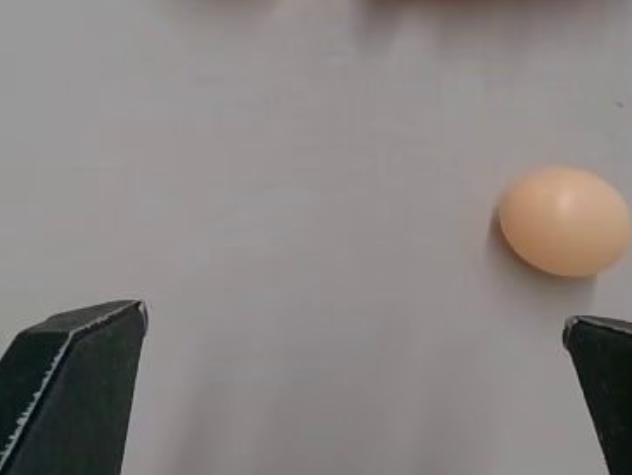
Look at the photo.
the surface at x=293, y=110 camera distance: 9.6 inches
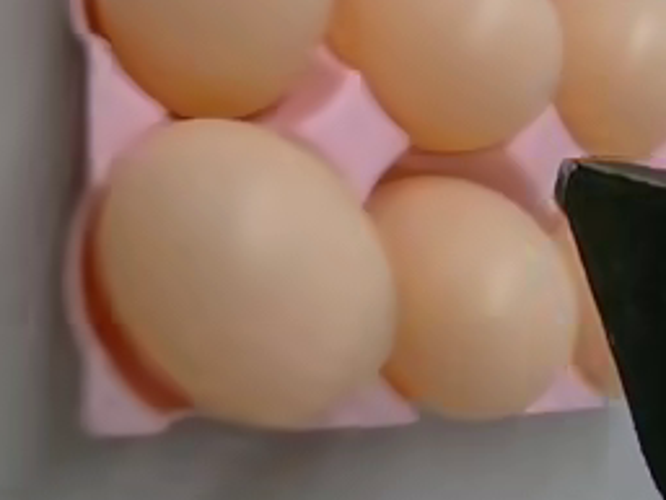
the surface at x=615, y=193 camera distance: 3.9 inches
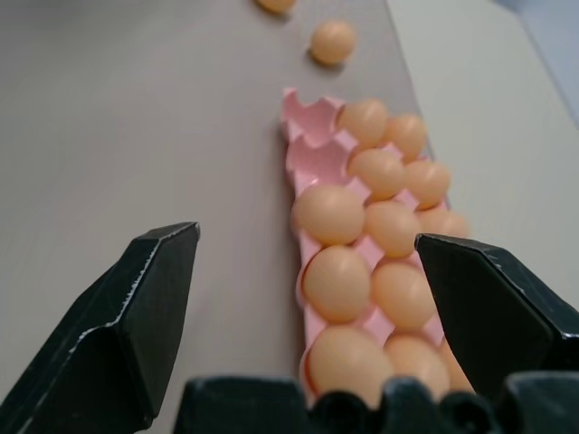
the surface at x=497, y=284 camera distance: 2.7 inches
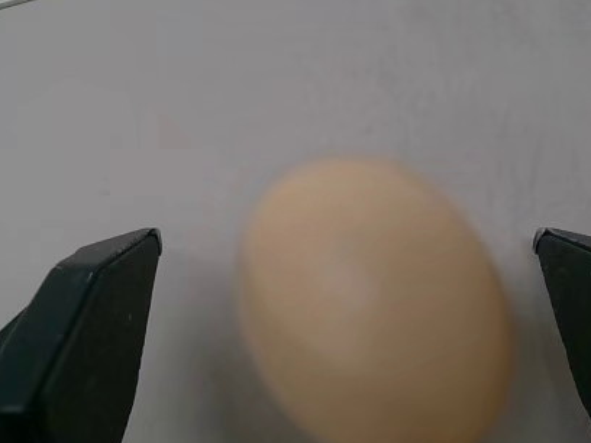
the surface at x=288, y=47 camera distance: 6.0 inches
